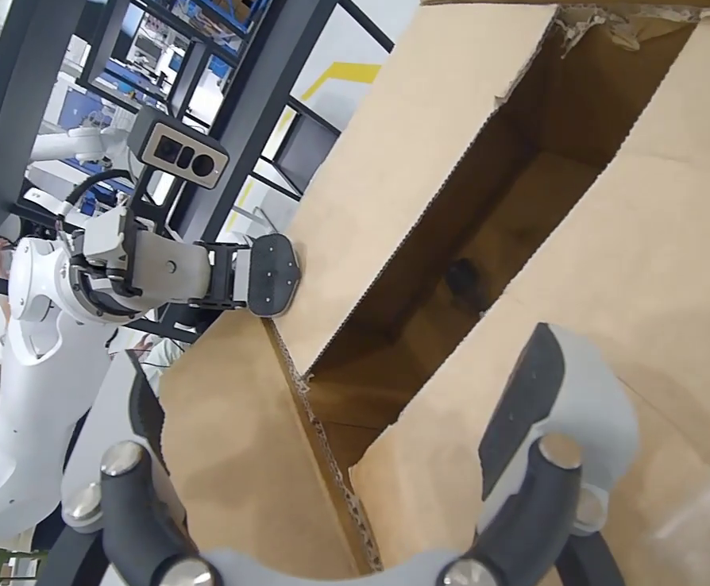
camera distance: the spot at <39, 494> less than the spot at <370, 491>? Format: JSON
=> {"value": false}
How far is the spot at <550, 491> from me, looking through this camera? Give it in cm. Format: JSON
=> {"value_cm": 6.6}
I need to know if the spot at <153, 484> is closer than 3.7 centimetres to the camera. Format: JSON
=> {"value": false}
